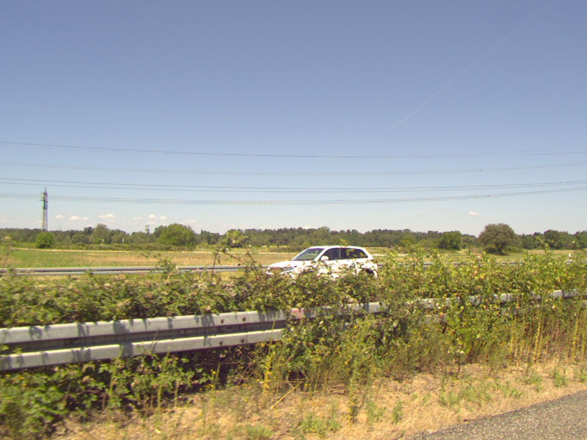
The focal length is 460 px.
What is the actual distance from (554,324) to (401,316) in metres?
2.60

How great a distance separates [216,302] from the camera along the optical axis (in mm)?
4326

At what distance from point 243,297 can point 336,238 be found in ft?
3.89

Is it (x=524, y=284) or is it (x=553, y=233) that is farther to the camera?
(x=553, y=233)

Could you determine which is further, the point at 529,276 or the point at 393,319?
the point at 529,276

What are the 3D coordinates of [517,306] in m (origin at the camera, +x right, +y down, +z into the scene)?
(3.04, 1.13, 6.32)

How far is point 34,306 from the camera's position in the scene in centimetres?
349

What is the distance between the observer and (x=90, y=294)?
151 inches

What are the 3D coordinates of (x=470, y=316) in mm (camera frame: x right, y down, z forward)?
(2069, 1084, 5430)

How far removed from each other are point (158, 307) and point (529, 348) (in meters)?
4.28

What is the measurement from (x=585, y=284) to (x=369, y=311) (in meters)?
4.66

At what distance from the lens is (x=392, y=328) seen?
17.0 feet

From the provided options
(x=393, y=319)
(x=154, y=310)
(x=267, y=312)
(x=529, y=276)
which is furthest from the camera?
(x=529, y=276)

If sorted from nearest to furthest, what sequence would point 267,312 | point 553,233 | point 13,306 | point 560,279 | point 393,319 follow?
point 13,306 < point 267,312 < point 393,319 < point 560,279 < point 553,233

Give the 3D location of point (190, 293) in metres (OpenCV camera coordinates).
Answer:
(-0.90, 0.61, 3.97)

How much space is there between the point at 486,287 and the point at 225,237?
3876 mm

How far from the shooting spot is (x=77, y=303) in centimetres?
363

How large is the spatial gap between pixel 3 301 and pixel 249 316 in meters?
2.02

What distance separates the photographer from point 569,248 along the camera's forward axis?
27.1 ft

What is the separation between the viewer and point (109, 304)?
12.0 ft

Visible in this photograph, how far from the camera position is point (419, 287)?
223 inches

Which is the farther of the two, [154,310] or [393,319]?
[393,319]

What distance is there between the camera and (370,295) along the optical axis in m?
5.26
